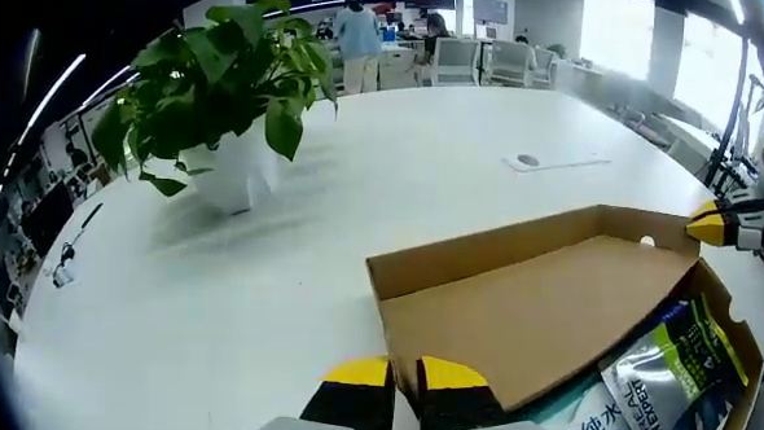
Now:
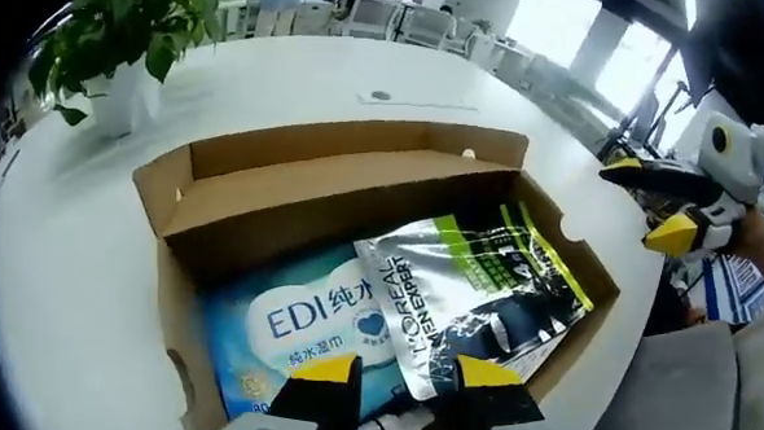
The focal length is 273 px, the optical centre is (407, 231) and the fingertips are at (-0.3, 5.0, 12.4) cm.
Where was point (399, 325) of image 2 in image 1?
out of view
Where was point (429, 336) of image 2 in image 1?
out of view
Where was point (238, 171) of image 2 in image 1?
[430, 288]
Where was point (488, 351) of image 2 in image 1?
out of view
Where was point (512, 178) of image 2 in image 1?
[694, 269]
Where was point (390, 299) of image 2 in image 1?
[635, 422]
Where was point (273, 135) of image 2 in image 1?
[468, 243]
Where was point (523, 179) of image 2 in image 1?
[702, 267]
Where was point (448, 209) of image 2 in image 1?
[659, 317]
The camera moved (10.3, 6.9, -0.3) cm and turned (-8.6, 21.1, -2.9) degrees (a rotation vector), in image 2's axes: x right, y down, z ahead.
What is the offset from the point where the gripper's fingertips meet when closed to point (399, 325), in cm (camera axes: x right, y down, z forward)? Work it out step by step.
Match in image 1: out of view, so can't triangulate
Depth ≈ 14.6 cm
Right of the camera ≈ -0.4 cm
Down from the camera ≈ 5.2 cm
Offset = (right, down, depth) - fingertips = (-0.4, 5.2, 14.6) - (-0.3, 5.0, 12.4) = (-0.1, 0.2, 2.2) cm
Between the fingers? no
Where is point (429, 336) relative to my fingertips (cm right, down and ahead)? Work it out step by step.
Match in image 1: out of view, so can't triangulate
Depth ≈ 14.4 cm
Right of the camera ≈ 1.2 cm
Down from the camera ≈ 5.8 cm
Offset = (right, down, depth) - fingertips = (1.2, 5.8, 14.4) - (-0.3, 5.0, 12.4) = (1.5, 0.8, 2.0) cm
Between the fingers? no
